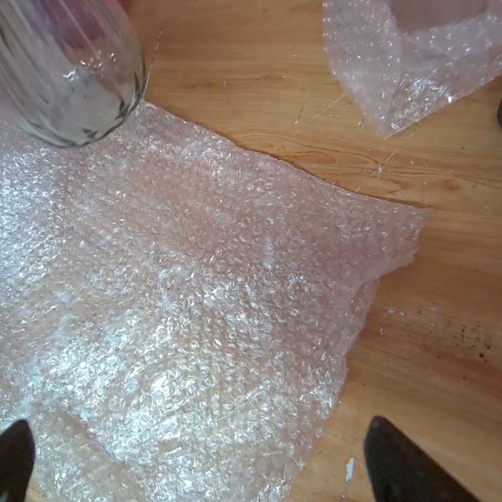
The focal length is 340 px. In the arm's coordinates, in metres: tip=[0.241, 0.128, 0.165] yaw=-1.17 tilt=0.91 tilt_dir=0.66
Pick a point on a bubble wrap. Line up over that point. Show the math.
Bubble wrap: at (145, 272)
Spot straight below the gripper: (274, 417)
Gap right in the image ≈ -0.102 m
Gap up in the image ≈ 0.104 m
Image right, in the arm's axes = (cos(yaw), sin(yaw)) = (cos(-1.17), sin(-1.17)) = (0.390, -0.921)
Image up, in the arm's axes = (-sin(yaw), cos(yaw)) = (0.921, 0.390)
Move = gap right × image right + gap up × image up = -0.102 × (0.390, -0.921) + 0.104 × (0.921, 0.390) = (0.056, 0.135) m
Goal = tip + move = (0.241, 0.128) + (0.056, 0.135) = (0.297, 0.263) m
Length of the move = √(0.056² + 0.135²) = 0.146 m
Lined up before moving (within 0.02 m)? 0.146 ≥ 0.02, so no
